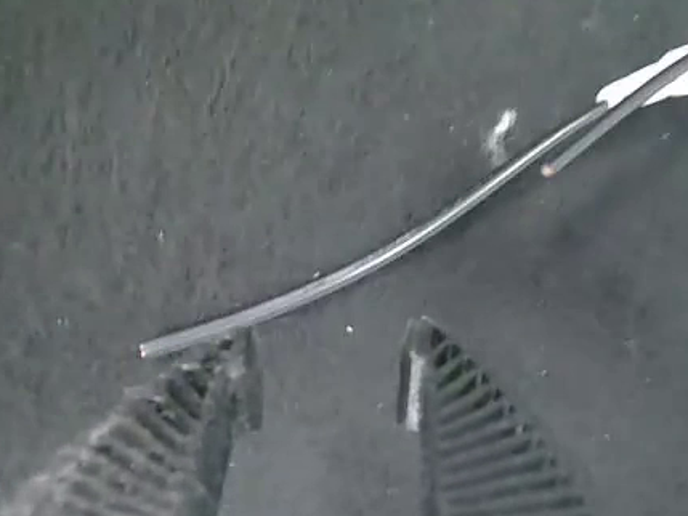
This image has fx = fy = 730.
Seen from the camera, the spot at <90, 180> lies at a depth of 173 mm.
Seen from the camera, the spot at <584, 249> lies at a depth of 193 mm.
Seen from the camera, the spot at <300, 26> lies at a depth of 174 mm.
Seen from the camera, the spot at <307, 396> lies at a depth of 189 mm.
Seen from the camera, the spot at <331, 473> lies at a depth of 193 mm.
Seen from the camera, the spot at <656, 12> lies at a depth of 184 mm.
